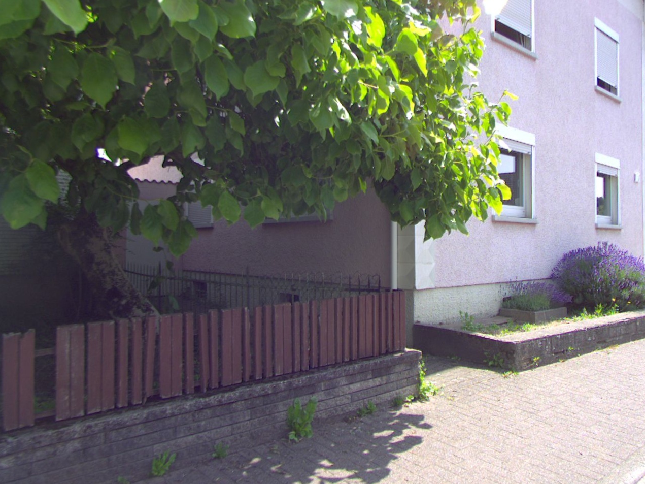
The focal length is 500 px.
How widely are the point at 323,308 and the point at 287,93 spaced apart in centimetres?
526

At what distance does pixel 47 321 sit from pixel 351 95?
681cm

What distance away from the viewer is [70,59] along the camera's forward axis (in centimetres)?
234

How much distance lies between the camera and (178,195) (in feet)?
12.0

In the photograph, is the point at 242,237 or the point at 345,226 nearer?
the point at 345,226

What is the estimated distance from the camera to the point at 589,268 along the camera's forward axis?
7.95 metres

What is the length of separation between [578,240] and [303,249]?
5139 millimetres

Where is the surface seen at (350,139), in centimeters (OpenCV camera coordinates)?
(19, -64, 326)

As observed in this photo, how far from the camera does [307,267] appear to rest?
26.0ft

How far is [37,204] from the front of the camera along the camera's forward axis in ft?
8.61

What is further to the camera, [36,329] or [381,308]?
[36,329]

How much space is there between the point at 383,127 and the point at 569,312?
19.9 feet

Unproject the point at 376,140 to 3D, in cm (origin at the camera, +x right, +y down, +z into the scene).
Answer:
(34, -61, 312)

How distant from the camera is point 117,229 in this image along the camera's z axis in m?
3.26

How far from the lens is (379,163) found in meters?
3.55

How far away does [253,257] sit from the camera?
9.19 meters

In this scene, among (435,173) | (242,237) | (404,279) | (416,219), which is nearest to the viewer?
(416,219)

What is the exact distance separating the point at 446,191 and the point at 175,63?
2.47m

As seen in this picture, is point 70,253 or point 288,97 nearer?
point 288,97

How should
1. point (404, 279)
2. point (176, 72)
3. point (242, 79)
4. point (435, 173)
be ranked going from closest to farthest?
1. point (176, 72)
2. point (242, 79)
3. point (435, 173)
4. point (404, 279)

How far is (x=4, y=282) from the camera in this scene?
8.32 meters

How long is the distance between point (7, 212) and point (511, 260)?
6.74 meters

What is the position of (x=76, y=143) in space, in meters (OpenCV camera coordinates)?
(-1.32, -0.51, 2.79)
